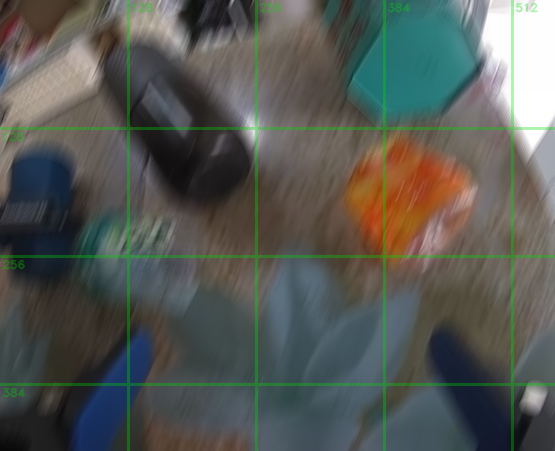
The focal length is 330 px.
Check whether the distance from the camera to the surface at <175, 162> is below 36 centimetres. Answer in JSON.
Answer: {"result": true}
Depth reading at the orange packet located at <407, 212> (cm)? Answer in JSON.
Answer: {"result_cm": 15.0}
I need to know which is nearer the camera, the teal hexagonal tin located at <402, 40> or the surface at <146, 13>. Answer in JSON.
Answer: {"result": "teal hexagonal tin located at <402, 40>"}
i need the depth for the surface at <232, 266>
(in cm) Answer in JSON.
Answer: {"result_cm": 22.4}
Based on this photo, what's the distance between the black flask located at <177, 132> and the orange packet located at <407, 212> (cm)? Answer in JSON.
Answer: {"result_cm": 14.7}
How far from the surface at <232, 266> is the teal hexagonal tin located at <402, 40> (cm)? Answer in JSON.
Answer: {"result_cm": 18.5}
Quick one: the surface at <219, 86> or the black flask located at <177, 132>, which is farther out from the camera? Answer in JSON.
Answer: {"result": "surface at <219, 86>"}
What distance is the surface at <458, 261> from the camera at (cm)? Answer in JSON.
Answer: {"result_cm": 18.8}
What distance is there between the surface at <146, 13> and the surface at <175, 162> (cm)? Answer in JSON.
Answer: {"result_cm": 154.3}
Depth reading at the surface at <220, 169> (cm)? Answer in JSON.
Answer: {"result_cm": 20.9}
